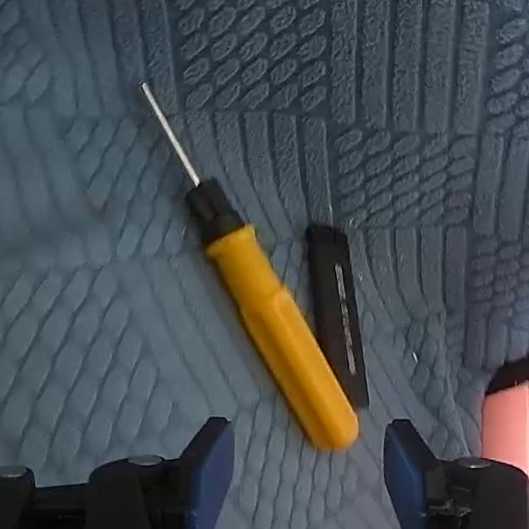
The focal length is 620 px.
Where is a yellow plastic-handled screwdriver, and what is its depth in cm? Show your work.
Location: (281, 335)
Edge pixels: (143, 82), (343, 448)
Apparent size = sqrt((343 - 143)^2 + (448 - 82)^2) = 417 px
Physical size: about 16.1 cm
Distance from the camera = focal length * physical size / apparent size = 620 * 16.1 / 417 = 23.9 cm
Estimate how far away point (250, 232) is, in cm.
22.7
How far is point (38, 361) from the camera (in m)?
0.166
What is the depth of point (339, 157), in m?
0.259
